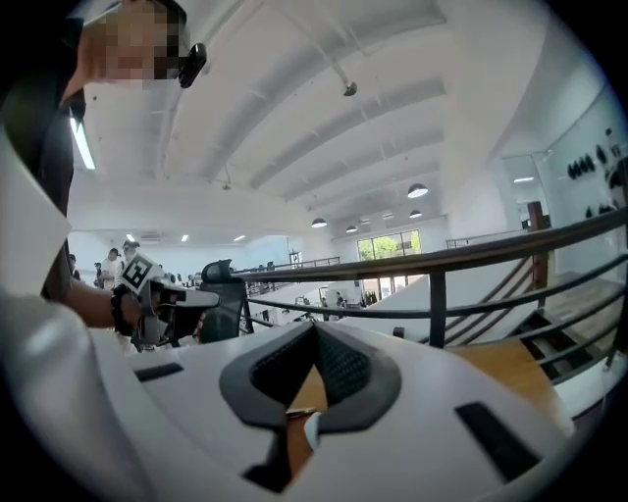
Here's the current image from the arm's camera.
> Less than 0.9 meters between the lens and the point at (208, 136)? (yes/no)
No
> Estimate, in the real 3D scene, the distance from the point at (208, 136) to the point at (211, 198). In metres, please.
2.00 meters
> i need the depth for the point at (231, 180)
In metres, please.
3.99 meters
> Tell me which of the point at (282, 116) and the point at (364, 198) sits nearer to the lens.
The point at (282, 116)
> Find the depth of the point at (432, 194). In metres, please.
5.10 meters
> Relative to the point at (211, 198), how far back does the point at (346, 225) sit, in metres?
2.88 meters
